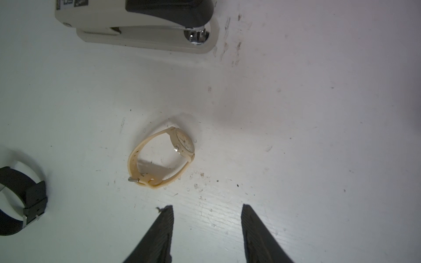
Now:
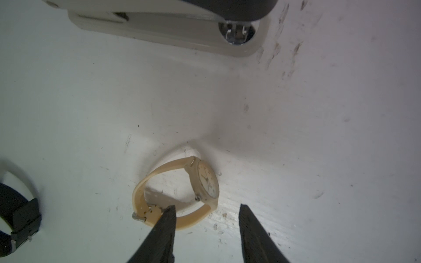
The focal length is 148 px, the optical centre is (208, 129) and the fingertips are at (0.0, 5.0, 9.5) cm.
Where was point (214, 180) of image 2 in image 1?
[191, 145]
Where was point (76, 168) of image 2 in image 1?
[79, 151]
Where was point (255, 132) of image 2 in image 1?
[218, 105]
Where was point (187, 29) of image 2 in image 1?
[162, 36]
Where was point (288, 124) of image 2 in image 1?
[240, 97]
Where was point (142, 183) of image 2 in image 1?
[135, 151]
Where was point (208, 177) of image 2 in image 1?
[185, 140]
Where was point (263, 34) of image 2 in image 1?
[215, 37]
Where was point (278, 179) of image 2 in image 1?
[238, 139]
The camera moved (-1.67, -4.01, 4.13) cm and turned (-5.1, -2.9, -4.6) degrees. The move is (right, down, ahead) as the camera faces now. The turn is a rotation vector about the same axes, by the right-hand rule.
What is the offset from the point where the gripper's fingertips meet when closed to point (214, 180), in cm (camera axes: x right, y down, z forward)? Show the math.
In image 1: (191, 145)
Lens distortion: small
Without the rotation = (191, 145) rotated by (5.1, 2.9, 4.6) degrees = (198, 131)
Shift in y = 131 - 180 = -49 px
Pixels from centre = 131 - 129 = 2 px
Depth = (focal length * move down - pixels from centre * move ahead) / shift = (148 * (-4.01) - 2 * 4.13) / (-49) = (-593.48 - 8.26) / (-49) = -601.74 / (-49) = 12.3 cm
Right of the camera ~ 0.6 cm
Down from the camera ~ 4.0 cm
Offset = (right, down, depth) - fingertips = (0.6, 4.0, 12.3) - (0.0, 5.0, 9.5) = (0.6, -1.0, 2.8) cm
Between the fingers? no
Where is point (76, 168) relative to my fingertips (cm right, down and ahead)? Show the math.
In image 1: (79, 151)
Lens distortion: small
Without the rotation = (79, 151) rotated by (5.1, 2.9, 4.6) degrees = (92, 127)
Shift in y = 127 - 168 = -41 px
Pixels from centre = 127 - 129 = -2 px
Depth = (focal length * move down - pixels from centre * move ahead) / shift = (148 * (-4.01) - (-2) * 4.13) / (-41) = (-593.48 - (-8.26)) / (-41) = -585.22 / (-41) = 14.3 cm
Right of the camera ~ -12.8 cm
Down from the camera ~ 3.5 cm
Offset = (right, down, depth) - fingertips = (-12.8, 3.5, 14.3) - (0.0, 5.0, 9.5) = (-12.8, -1.5, 4.8) cm
Between the fingers? no
